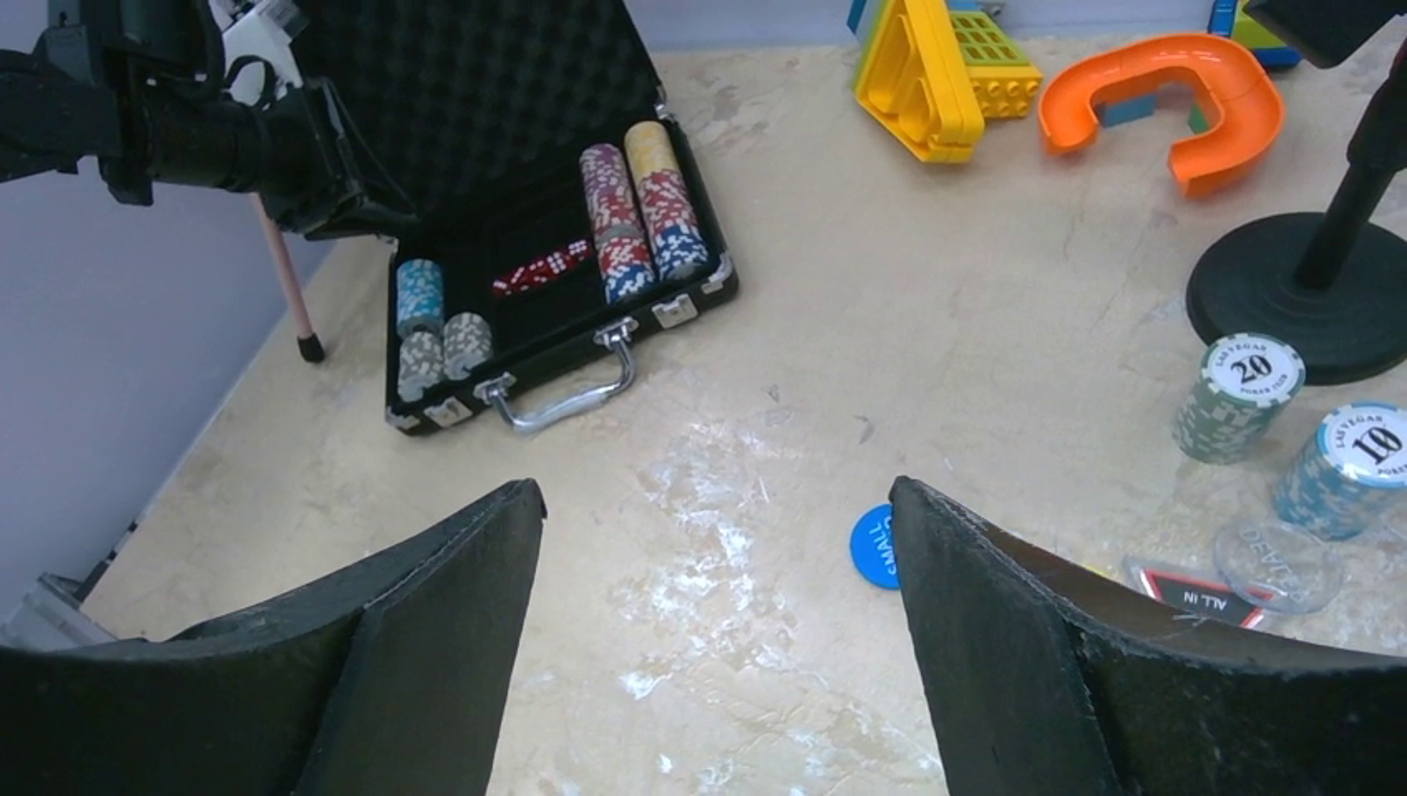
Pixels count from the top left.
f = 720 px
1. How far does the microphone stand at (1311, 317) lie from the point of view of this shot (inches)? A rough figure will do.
I'd estimate 15 in.
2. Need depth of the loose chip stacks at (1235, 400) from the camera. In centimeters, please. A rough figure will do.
33 cm.
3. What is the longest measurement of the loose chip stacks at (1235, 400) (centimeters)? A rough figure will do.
It's 7 cm long.
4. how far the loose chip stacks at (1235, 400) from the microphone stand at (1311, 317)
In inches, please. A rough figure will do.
Somewhere around 4 in.
